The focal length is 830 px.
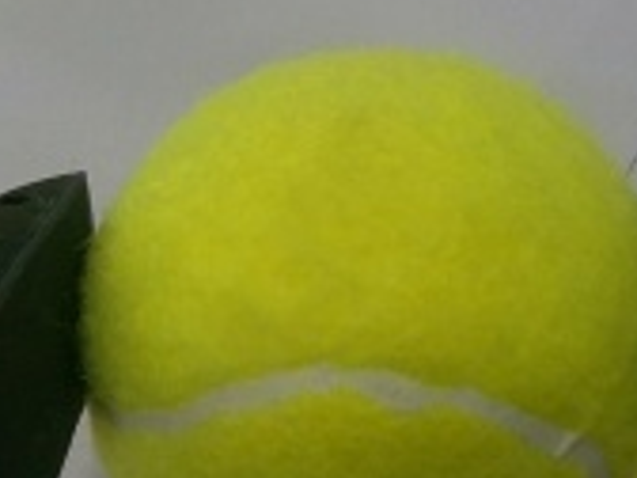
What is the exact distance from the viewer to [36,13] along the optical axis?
146 mm

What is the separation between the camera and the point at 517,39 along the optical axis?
0.15 metres

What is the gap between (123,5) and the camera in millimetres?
147

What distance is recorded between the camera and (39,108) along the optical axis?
14.0cm

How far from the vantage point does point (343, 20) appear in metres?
0.15

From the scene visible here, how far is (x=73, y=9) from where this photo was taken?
0.15 m
